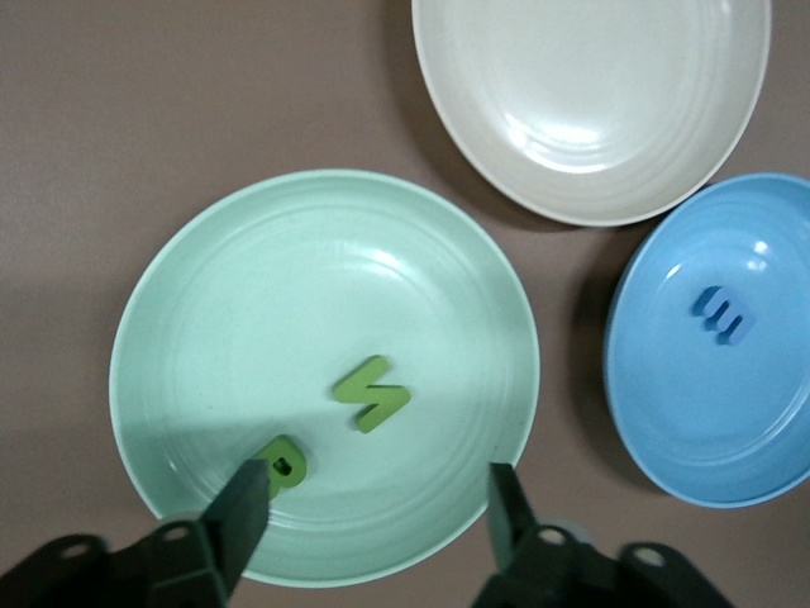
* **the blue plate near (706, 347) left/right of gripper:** right
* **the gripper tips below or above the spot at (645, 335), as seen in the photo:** below
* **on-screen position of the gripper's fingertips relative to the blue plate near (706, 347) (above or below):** below
